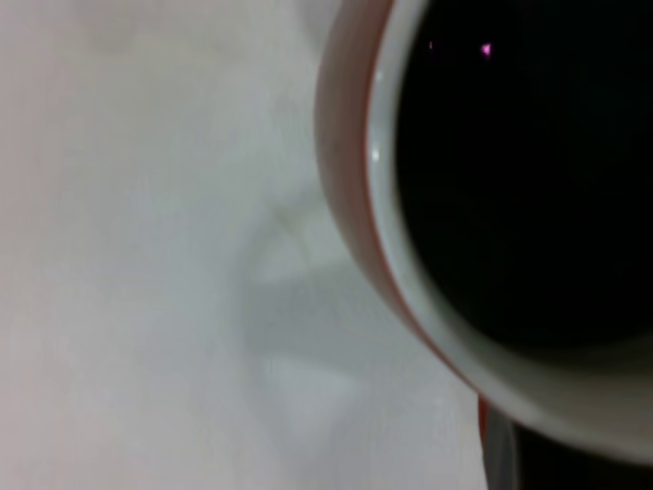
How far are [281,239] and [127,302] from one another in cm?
5.2

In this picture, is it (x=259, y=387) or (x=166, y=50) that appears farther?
(x=259, y=387)

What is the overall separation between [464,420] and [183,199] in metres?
0.115

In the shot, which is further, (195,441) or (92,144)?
(195,441)

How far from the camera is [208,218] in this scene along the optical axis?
186 mm

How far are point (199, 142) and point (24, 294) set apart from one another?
72mm

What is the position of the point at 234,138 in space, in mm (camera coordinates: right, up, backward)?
(-25, 32, -180)

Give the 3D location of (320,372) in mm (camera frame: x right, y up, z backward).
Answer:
(0, -39, -200)

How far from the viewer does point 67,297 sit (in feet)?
0.632

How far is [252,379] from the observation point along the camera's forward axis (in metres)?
0.201

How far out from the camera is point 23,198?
18.4 centimetres

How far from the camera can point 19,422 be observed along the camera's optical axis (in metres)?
0.204

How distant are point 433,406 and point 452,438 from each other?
0.044 ft

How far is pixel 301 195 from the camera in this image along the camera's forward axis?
18.4 cm

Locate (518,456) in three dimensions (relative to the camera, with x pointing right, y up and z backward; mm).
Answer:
(30, -31, -94)

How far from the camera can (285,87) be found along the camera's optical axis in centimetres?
17.6

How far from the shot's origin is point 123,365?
0.653 ft

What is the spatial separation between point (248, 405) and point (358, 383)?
37 mm

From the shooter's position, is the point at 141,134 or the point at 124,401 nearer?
the point at 141,134

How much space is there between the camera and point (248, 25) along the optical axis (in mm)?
171

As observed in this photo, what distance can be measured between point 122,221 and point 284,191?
4.9 cm
